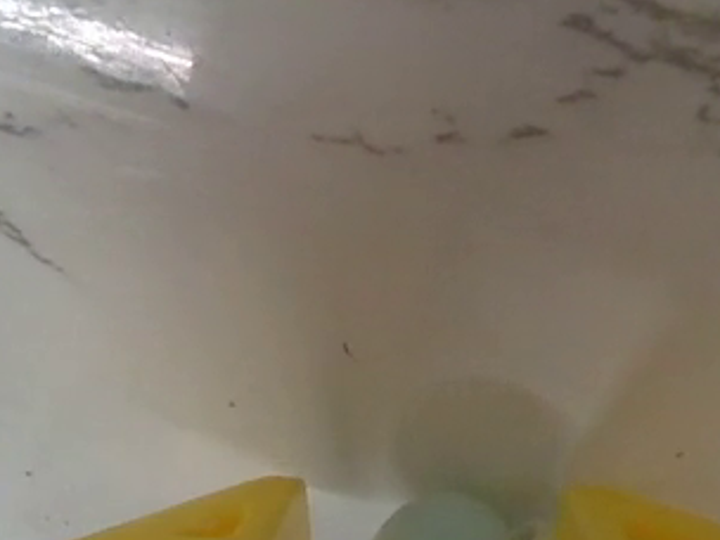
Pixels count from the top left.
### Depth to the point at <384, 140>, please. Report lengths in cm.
The depth is 7.2 cm.

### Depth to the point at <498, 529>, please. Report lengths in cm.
The depth is 9.0 cm.

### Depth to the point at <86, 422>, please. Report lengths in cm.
The depth is 10.1 cm.

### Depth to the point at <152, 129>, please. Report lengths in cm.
The depth is 7.5 cm.

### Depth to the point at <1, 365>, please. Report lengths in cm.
The depth is 9.8 cm.

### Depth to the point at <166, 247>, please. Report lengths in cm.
The depth is 8.3 cm.

